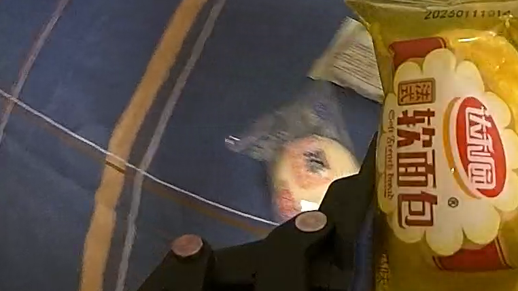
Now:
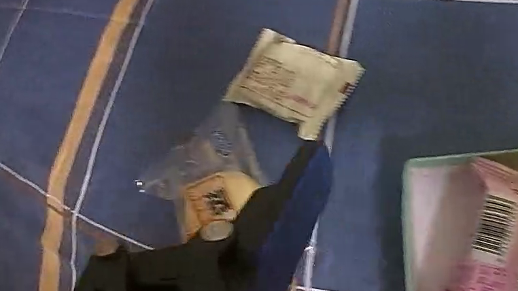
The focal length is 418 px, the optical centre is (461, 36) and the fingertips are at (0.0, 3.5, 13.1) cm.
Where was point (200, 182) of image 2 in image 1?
[296, 143]
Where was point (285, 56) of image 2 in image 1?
[371, 43]
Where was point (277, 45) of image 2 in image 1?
[363, 32]
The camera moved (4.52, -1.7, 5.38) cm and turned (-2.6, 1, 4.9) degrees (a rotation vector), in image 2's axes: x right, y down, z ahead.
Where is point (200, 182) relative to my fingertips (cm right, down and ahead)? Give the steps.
Match in image 1: (296, 143)
Lens distortion: too large to triangulate
Depth ≈ 18.8 cm
Right of the camera ≈ -14.5 cm
Down from the camera ≈ 8.1 cm
Offset = (right, down, depth) - fingertips = (-14.5, 8.1, 18.8) - (0.0, 3.5, 13.1) = (-14.5, 4.6, 5.7) cm
Would the fingertips close on that exact spot? no
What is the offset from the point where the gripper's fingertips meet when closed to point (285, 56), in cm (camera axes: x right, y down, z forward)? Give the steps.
Match in image 1: (371, 43)
Lens distortion: too large to triangulate
Depth ≈ 27.0 cm
Right of the camera ≈ -12.2 cm
Down from the camera ≈ 1.4 cm
Offset = (right, down, depth) - fingertips = (-12.2, 1.4, 27.0) - (0.0, 3.5, 13.1) = (-12.2, -2.1, 13.9) cm
Would the fingertips close on that exact spot? no
